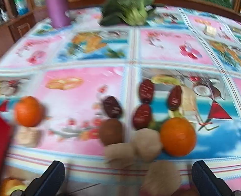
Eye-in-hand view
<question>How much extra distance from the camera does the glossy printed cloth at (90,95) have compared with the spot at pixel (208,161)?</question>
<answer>Subtracting the depth of the spot at pixel (208,161) from that of the glossy printed cloth at (90,95) gives 6.4 centimeters.</answer>
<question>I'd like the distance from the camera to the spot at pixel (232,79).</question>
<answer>The spot at pixel (232,79) has a depth from the camera of 18.5 centimeters.</answer>
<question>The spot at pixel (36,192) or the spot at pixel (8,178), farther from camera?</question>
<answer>When the spot at pixel (36,192) and the spot at pixel (8,178) are compared by camera distance, the farther is the spot at pixel (8,178).</answer>
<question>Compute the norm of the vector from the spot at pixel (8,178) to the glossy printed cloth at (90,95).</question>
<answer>Between the spot at pixel (8,178) and the glossy printed cloth at (90,95), the distance is 13.3 centimeters.</answer>
